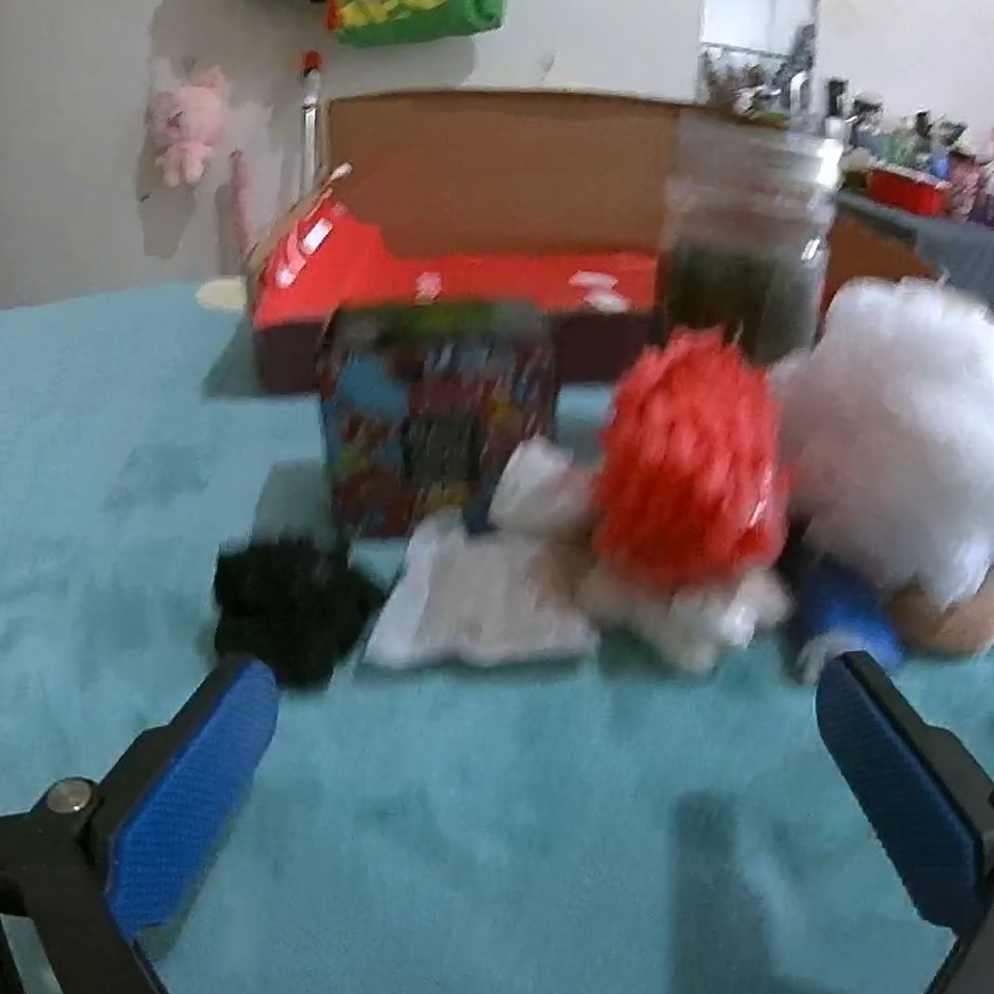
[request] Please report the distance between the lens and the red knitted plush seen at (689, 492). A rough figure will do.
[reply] 14 centimetres
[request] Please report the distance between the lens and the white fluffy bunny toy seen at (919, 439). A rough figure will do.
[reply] 14 centimetres
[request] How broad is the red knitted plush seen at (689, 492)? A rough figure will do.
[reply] 4 centimetres
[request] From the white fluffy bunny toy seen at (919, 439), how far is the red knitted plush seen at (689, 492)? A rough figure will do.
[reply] 6 centimetres
